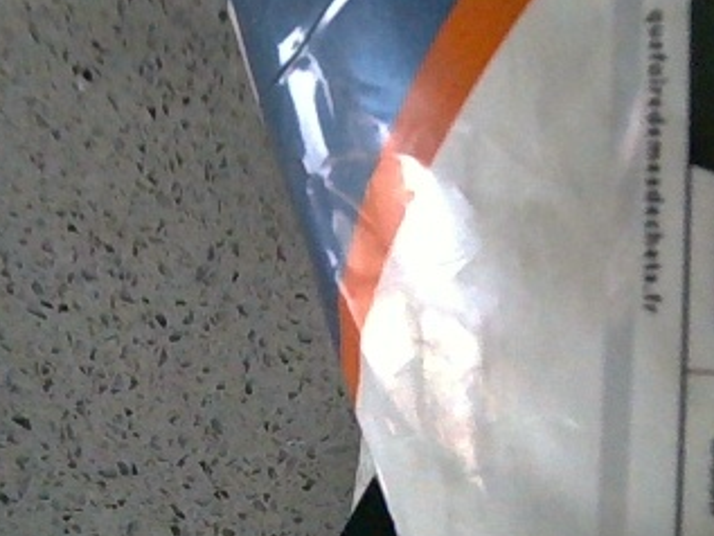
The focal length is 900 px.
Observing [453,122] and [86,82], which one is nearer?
[453,122]

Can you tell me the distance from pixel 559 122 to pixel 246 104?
0.117 m

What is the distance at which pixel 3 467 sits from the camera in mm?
193

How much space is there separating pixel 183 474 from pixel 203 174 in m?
0.060

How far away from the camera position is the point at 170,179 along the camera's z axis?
17.9 centimetres

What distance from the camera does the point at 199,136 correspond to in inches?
6.98

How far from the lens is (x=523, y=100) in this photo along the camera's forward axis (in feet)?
0.217

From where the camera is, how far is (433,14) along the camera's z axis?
68 mm

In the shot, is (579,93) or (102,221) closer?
(579,93)

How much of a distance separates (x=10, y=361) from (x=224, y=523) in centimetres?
5.6

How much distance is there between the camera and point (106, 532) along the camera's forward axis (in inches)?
7.40

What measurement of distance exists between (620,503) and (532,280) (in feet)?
0.055

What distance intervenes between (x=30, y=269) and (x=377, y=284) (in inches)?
5.30

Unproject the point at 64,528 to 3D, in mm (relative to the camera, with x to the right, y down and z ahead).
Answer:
(-61, 54, 190)

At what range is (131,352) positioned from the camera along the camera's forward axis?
0.184 metres

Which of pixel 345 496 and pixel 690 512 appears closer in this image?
pixel 690 512

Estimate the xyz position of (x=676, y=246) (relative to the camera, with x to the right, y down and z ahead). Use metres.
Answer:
(0.023, -0.002, 0.062)

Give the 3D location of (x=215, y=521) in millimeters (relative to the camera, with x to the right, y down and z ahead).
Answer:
(-28, 51, 182)

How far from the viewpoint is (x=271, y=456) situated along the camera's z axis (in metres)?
0.178

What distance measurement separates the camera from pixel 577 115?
6.5cm
